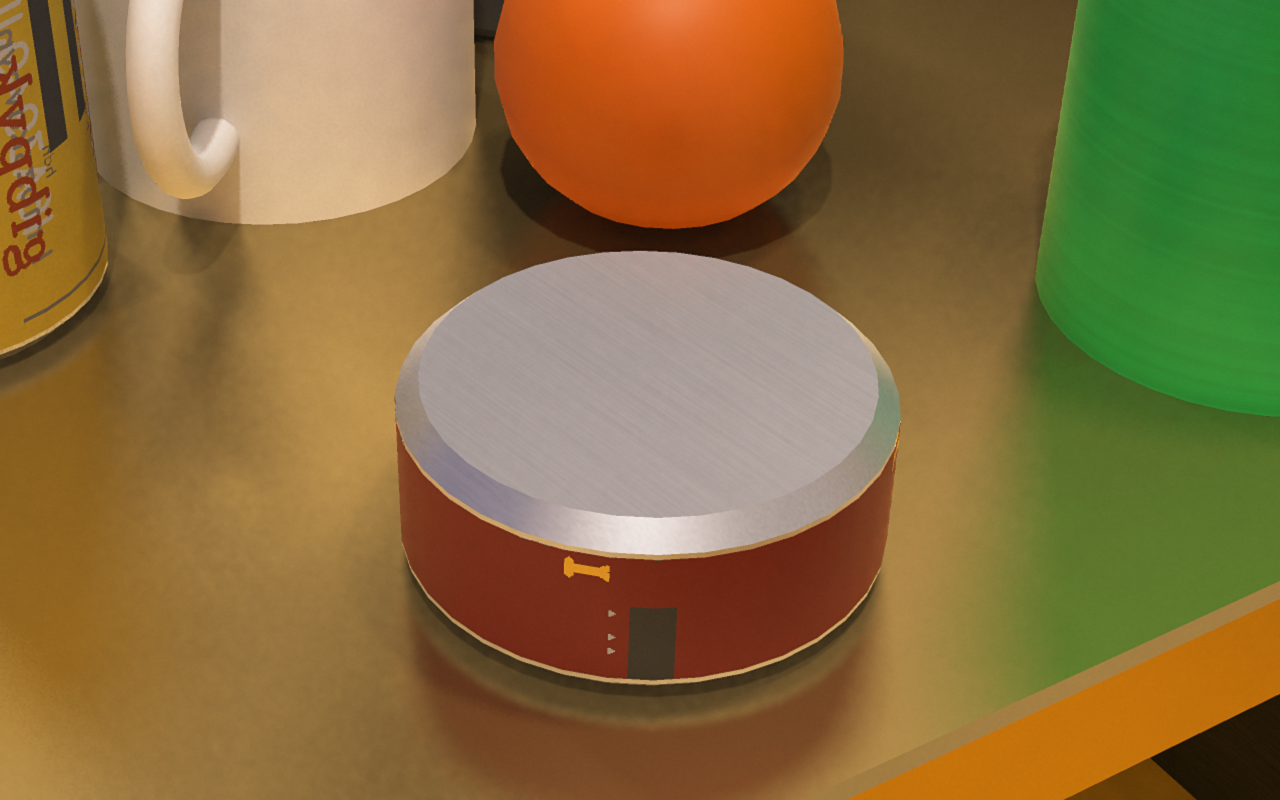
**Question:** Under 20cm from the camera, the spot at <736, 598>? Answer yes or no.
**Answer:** No

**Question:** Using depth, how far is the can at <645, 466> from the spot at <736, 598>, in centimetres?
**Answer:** About 2.5cm

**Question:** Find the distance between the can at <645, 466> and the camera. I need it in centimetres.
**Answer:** About 34.4cm

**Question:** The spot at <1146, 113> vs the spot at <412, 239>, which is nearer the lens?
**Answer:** The spot at <1146, 113>

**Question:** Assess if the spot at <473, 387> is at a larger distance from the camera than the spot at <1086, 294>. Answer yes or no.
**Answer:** No

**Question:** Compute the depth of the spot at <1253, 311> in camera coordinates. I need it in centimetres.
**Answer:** About 40.7cm

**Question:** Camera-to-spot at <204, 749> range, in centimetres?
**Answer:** About 34.0cm

